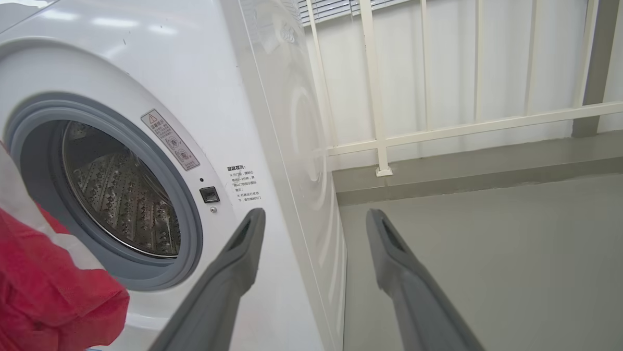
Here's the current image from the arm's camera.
- Quick one: depth of the raised kerb near 496,169? Answer in a sentence.
- From the look of it, the raised kerb near 496,169 is 110.8 centimetres from the camera.
- Is the camera closer to the surface at 507,324 than to the surface at 572,51?
- Yep.
- In the actual world, the raised kerb near 496,169 is how far from the cream railing near 385,138? Answer in a sentence.
- The straight-line distance between the raised kerb near 496,169 and the cream railing near 385,138 is 48.9 centimetres.
- Looking at this photo, what's the depth of the cream railing near 385,138? Answer in a sentence.
- The estimated depth of the cream railing near 385,138 from the camera is 123.9 centimetres.
- Range to the surface at 356,162? Answer in a sentence.
- Looking through the camera, the surface at 356,162 is about 138.8 centimetres away.
